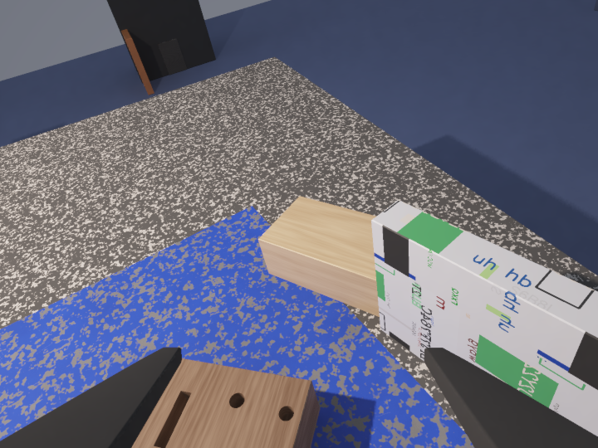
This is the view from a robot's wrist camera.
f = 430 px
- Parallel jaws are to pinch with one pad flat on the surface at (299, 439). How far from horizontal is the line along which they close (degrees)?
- 2 deg
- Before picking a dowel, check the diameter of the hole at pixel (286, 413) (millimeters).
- 11 millimetres
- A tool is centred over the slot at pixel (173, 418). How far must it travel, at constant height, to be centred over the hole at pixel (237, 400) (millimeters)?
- 49 millimetres
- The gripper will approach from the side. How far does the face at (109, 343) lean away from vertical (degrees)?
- 90 deg
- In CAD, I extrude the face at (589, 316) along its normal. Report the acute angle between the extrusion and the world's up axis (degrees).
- 0 deg
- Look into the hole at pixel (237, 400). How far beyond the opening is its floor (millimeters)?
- 17 millimetres
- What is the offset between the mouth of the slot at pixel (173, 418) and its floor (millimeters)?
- 16 millimetres
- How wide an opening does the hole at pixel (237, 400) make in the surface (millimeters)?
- 12 millimetres
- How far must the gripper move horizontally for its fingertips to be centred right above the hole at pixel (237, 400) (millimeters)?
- 106 millimetres
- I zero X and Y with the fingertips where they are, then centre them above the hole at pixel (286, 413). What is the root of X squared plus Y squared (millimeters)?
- 71 millimetres
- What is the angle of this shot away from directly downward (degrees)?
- 51 deg
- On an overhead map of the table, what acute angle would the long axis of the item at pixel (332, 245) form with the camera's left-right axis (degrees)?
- 34 deg
